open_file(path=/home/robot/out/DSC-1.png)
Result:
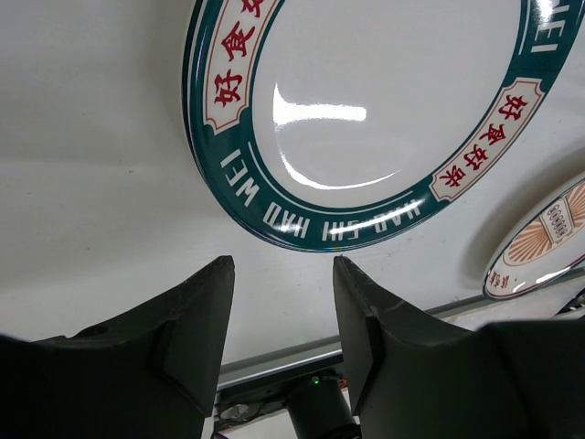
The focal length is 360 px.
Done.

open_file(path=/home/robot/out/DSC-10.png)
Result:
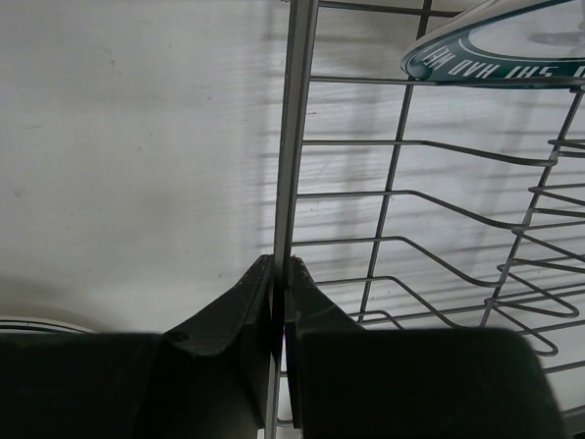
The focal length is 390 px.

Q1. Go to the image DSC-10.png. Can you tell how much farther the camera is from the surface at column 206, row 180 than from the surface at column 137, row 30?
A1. Approx. 4cm.

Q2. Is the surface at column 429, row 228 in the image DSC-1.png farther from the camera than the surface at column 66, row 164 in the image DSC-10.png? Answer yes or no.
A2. Yes.

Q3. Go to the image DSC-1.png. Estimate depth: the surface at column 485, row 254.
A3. Approx. 36cm.

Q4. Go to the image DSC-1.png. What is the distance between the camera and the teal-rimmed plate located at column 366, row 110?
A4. Approx. 17cm.

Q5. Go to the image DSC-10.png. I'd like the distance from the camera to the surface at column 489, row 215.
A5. Approx. 28cm.

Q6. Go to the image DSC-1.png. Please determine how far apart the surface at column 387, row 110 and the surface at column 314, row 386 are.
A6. Approx. 30cm.

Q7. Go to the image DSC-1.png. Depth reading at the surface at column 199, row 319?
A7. Approx. 10cm.

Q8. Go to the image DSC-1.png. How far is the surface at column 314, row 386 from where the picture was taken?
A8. Approx. 37cm.

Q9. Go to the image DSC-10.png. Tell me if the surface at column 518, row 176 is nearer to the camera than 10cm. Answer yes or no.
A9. No.

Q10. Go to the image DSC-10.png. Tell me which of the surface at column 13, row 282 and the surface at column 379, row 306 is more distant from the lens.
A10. The surface at column 379, row 306.

